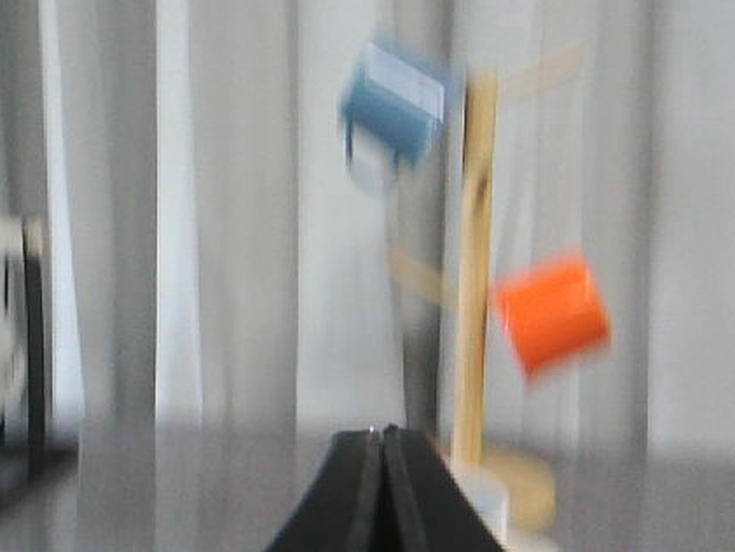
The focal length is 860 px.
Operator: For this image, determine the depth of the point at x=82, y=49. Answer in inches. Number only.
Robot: 31.4
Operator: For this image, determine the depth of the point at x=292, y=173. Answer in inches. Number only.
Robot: 31.4
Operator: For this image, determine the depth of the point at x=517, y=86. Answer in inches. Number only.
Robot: 28.7
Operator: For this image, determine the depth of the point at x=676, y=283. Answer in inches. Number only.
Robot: 28.6
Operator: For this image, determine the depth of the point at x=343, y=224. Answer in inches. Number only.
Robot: 30.5
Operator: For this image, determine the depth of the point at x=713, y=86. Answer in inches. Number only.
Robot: 27.5
